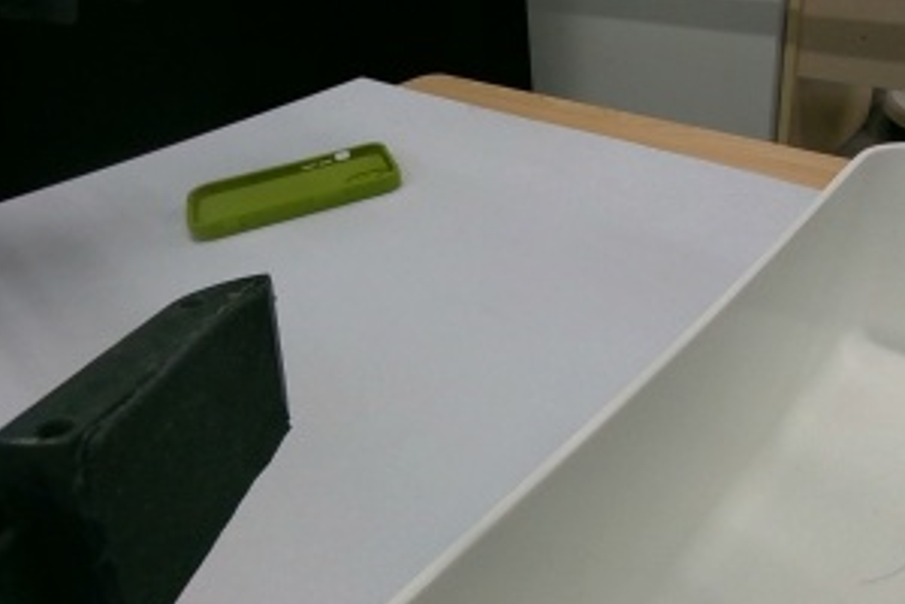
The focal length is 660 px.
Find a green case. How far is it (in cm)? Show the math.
Pixel: (257, 200)
Endpoints: (189, 217), (393, 163)
Size in the image = sqrt((393 - 189)**2 + (217 - 163)**2) = 211 px
Actual size ~ 15.2 cm
Distance = focal length * actual size / size in the image = 660 * 15.2 / 211 = 47.5 cm
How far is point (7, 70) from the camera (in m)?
0.859
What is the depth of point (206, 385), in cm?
7.4
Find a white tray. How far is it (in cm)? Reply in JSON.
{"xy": [752, 493], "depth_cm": 23.4}
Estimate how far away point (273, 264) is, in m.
0.412
